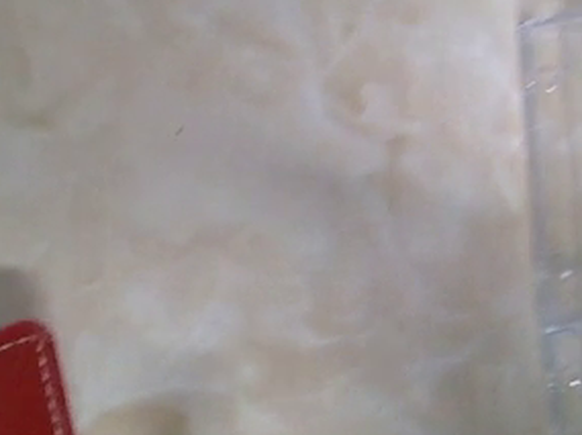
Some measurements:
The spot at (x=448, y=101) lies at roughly 238 mm from the camera.
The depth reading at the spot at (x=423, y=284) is 232 mm.
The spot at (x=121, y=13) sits 179 mm from the camera.
